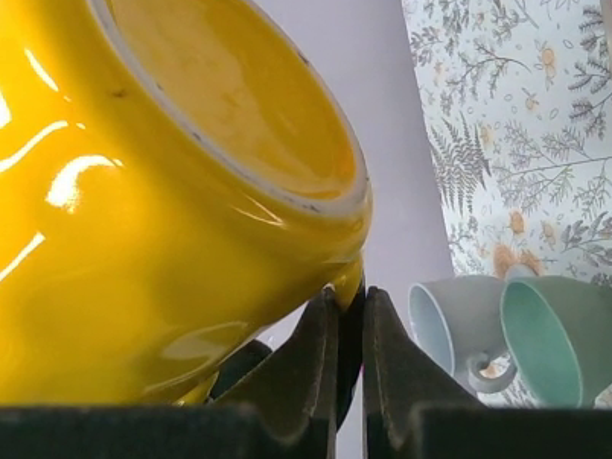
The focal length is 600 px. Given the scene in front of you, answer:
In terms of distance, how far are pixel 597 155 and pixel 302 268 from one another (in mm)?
330

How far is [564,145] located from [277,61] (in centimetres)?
32.3

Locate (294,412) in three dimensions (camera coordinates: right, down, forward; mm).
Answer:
(-1, 23, 77)

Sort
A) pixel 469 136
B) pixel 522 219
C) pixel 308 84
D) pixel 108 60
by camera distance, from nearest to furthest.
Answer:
pixel 108 60 → pixel 308 84 → pixel 522 219 → pixel 469 136

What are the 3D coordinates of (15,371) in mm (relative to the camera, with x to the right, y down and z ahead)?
(-51, 25, 110)

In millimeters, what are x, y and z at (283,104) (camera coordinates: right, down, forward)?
(-5, -27, 130)

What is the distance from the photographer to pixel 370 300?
13.4cm

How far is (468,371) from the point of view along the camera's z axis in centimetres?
45.0

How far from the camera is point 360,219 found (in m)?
0.116

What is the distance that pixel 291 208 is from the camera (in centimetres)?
10.1

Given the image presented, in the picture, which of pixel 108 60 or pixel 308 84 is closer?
pixel 108 60

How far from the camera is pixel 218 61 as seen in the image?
0.402 ft

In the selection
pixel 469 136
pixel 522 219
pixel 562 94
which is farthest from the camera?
pixel 469 136

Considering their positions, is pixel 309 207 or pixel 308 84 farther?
pixel 308 84

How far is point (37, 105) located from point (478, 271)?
54.3 cm

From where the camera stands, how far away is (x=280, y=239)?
0.325 ft

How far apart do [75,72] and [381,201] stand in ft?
1.967

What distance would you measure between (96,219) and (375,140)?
593 millimetres

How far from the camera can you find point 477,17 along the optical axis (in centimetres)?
47.3

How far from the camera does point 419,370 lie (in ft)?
0.302

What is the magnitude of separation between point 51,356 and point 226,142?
0.159ft

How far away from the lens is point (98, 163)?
3.48 inches

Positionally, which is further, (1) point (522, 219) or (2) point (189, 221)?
(1) point (522, 219)
